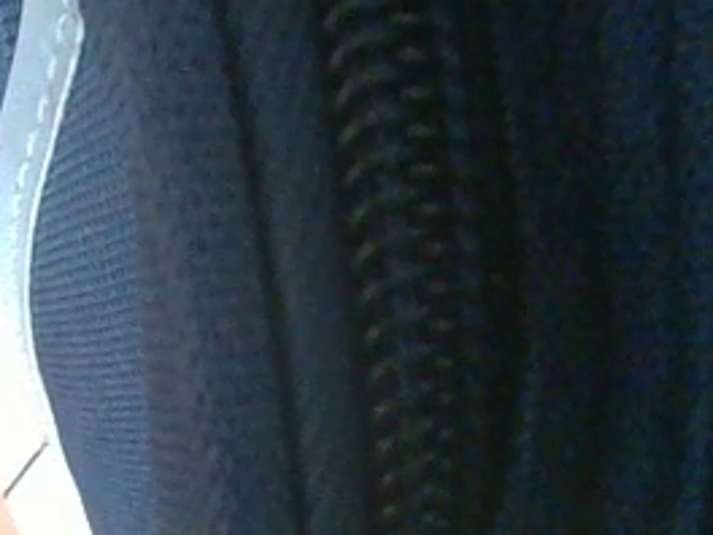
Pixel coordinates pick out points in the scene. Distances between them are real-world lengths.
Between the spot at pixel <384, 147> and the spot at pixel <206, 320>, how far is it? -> 1.4 cm
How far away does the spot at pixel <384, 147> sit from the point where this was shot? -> 5.9 cm
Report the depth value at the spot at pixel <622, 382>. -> 6.6 cm
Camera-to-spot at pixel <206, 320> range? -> 6.0 cm
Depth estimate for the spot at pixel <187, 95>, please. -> 5.8 cm
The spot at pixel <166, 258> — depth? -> 6.0 cm
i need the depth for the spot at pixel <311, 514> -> 6.1 cm
